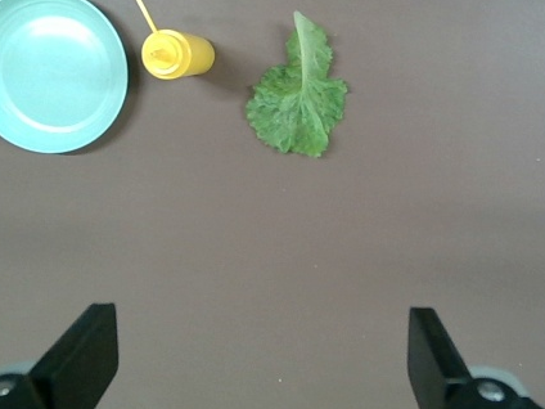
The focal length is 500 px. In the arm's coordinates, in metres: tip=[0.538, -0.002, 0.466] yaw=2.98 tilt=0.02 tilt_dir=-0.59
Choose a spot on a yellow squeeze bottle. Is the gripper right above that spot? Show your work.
Yellow squeeze bottle: at (175, 54)
Where the gripper would land: (295, 145)
Offset right in the picture ≈ -0.107 m
Offset up in the picture ≈ 0.105 m
Picture right, in the arm's axes = (cos(yaw), sin(yaw)) = (cos(2.98), sin(2.98)) = (-0.987, 0.161)
Picture up, in the arm's axes = (-sin(yaw), cos(yaw)) = (-0.161, -0.987)
Move = offset right × picture right + offset up × picture up = -0.107 × (-0.987, 0.161) + 0.105 × (-0.161, -0.987) = (0.089, -0.121) m
Goal = tip + move = (0.538, -0.002) + (0.089, -0.121) = (0.627, -0.123) m
Distance to move = √(0.089² + (-0.121)²) = 0.150 m
Lined up (within 0.02 m)? 0.150 ≥ 0.02, so no
